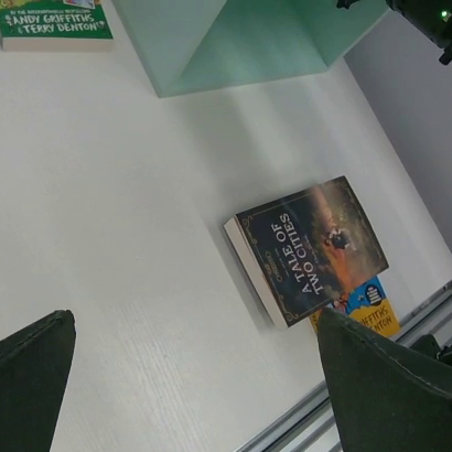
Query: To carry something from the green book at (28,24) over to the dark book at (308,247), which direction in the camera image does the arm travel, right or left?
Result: right
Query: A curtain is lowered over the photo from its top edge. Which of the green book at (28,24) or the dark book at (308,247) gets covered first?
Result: the green book
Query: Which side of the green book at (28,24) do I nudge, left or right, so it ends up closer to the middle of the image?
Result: left
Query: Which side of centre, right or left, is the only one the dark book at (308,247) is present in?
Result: right
